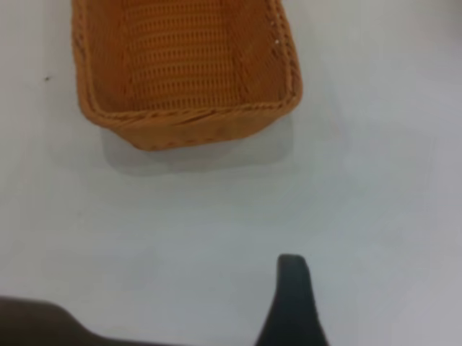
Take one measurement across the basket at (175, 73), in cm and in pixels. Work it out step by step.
Actual size ≈ 19.7 cm
Edge pixels: (77, 75), (299, 75)
Size in pixels = 299 - 77 = 222 px
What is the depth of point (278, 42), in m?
0.417
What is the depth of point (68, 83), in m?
0.494
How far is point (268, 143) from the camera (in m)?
0.483
